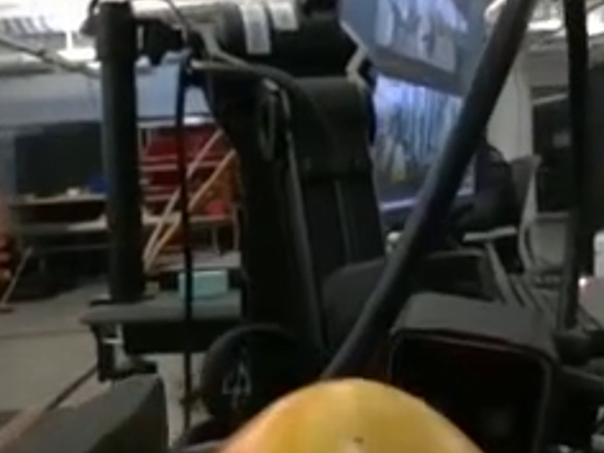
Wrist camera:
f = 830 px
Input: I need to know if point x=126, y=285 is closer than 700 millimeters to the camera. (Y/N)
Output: N
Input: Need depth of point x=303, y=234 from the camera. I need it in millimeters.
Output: 378
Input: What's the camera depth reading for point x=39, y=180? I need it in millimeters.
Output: 5152
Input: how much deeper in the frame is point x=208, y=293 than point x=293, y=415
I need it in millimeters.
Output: 972
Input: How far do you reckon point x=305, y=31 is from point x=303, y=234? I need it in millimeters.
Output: 134
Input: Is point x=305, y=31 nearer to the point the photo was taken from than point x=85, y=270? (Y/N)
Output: Y
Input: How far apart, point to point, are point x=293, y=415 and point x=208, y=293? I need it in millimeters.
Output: 981
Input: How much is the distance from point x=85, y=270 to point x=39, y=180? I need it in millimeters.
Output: 609
